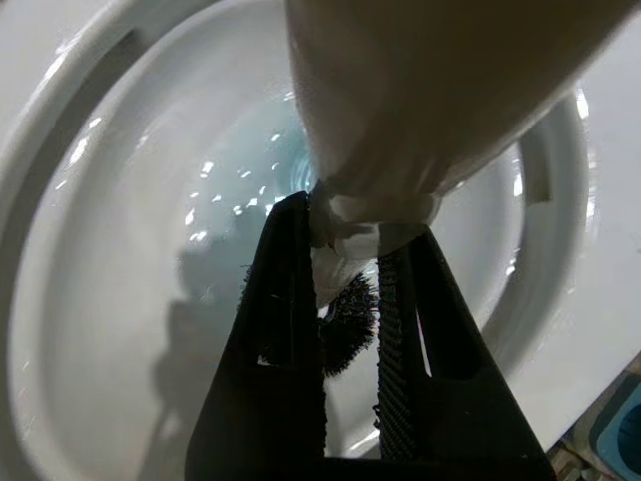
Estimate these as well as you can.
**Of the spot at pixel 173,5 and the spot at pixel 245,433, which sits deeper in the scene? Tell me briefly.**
The farther one is the spot at pixel 173,5.

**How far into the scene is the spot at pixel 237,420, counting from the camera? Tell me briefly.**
Maybe 7.5cm.

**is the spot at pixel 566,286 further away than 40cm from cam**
No.

